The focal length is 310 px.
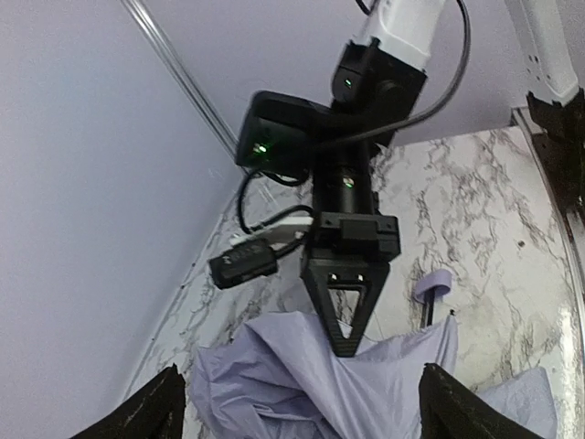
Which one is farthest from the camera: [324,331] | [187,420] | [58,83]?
[58,83]

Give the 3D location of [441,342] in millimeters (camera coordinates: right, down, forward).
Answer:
(112, 91, 213)

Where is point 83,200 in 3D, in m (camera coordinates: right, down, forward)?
(-0.423, -0.049, 0.506)

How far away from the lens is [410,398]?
0.187 metres

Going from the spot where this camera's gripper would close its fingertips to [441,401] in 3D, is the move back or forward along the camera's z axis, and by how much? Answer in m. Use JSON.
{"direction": "back", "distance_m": 0.019}

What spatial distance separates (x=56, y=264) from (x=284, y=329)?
49.2cm

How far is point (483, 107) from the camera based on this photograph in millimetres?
554

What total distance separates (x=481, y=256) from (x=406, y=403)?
0.850 feet

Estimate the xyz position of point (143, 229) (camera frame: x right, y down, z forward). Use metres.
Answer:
(-0.340, 0.007, 0.618)

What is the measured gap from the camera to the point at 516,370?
246 mm

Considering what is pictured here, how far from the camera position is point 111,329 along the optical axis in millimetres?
525

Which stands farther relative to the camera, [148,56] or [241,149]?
[148,56]

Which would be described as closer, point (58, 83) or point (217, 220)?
point (58, 83)

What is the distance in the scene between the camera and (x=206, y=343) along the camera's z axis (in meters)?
0.498

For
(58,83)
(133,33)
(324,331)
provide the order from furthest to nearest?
(133,33)
(58,83)
(324,331)

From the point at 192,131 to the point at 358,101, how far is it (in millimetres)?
638

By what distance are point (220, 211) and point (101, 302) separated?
15.56 inches

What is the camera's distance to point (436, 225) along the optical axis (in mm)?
438

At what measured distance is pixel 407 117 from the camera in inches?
9.24

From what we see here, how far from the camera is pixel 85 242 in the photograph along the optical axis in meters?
0.504

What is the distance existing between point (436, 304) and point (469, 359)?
0.285 feet

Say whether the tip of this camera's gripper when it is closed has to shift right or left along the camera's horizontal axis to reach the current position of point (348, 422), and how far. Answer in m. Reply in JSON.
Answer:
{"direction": "right", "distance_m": 0.034}

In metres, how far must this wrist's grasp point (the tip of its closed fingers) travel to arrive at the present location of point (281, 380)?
0.150

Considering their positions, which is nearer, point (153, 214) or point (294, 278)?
point (294, 278)

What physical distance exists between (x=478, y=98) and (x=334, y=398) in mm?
637

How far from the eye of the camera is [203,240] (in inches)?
29.39

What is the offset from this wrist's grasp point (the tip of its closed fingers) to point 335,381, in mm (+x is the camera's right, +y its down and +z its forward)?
(25, 58, 107)
